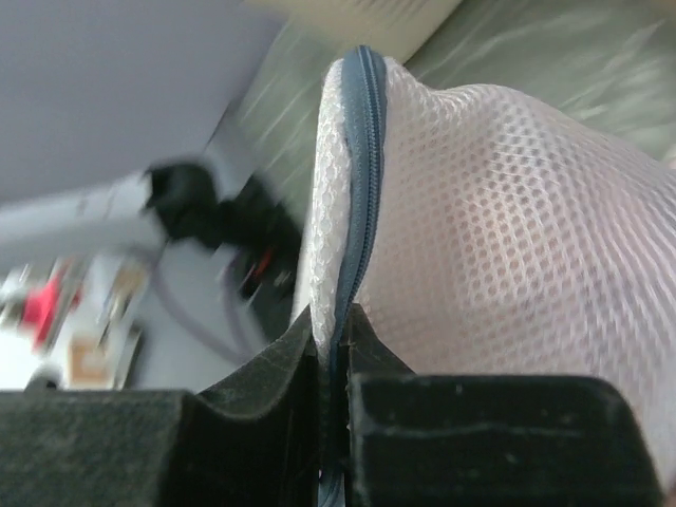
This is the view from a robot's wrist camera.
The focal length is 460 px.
measured depth of the surface at 240,58: 28.5 inches
depth gap the surface at 376,306 vs the surface at 326,363: 2.1 inches
sensor-to-surface at 427,314 distance: 6.1 inches
the surface at 494,121 camera distance: 6.9 inches
